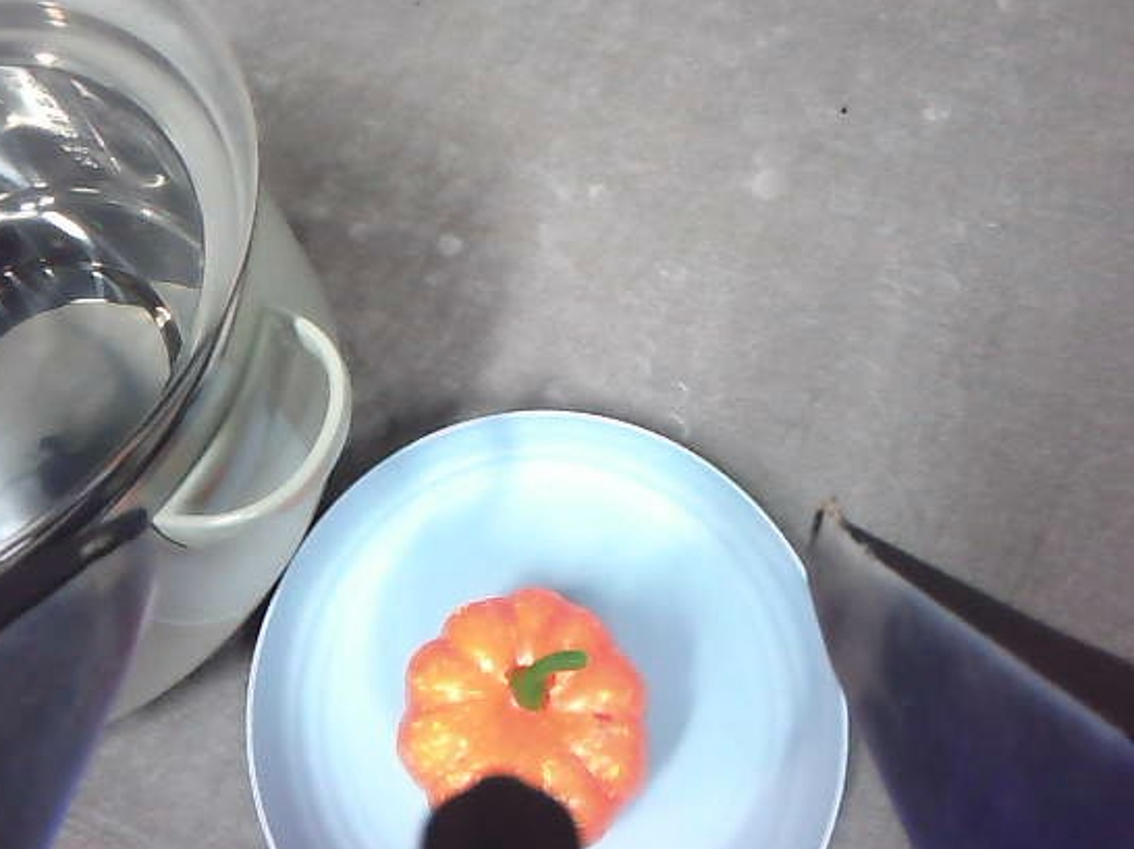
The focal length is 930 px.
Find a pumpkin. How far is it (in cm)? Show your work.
Pixel: (522, 715)
Edges: (407, 676), (647, 736)
Size in the image = sqrt((647 - 407)^2 + (736 - 676)^2) = 247 px
Physical size: about 7.5 cm
Distance from the camera = focal length * physical size / size in the image = 930 * 7.5 / 247 = 28.2 cm
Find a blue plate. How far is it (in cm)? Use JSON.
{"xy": [719, 586], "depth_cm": 34.4}
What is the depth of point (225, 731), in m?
0.343
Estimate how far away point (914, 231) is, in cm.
40.7
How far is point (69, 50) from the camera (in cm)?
32.4
